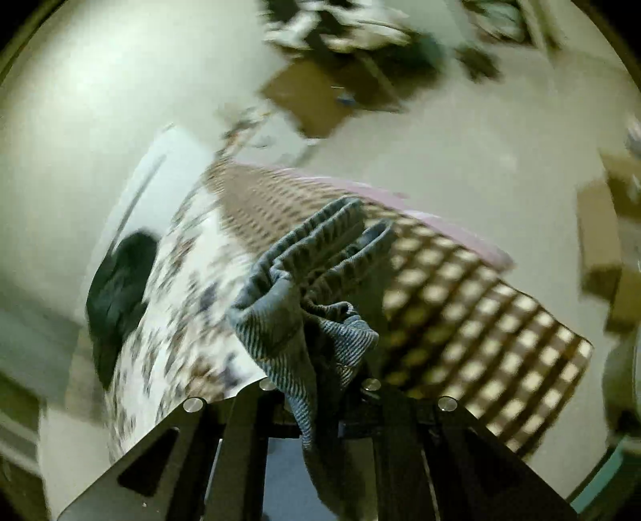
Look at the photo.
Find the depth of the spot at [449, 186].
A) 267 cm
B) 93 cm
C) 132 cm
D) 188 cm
B) 93 cm
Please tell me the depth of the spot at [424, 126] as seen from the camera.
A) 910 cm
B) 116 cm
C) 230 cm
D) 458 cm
B) 116 cm
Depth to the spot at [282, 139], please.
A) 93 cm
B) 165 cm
B) 165 cm
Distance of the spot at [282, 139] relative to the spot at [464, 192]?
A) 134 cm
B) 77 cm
A) 134 cm
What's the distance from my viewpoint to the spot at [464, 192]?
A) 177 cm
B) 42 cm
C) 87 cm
C) 87 cm
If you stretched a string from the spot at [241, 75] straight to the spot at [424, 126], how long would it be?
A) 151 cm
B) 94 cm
A) 151 cm
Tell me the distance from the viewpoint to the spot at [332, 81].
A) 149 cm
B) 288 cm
A) 149 cm
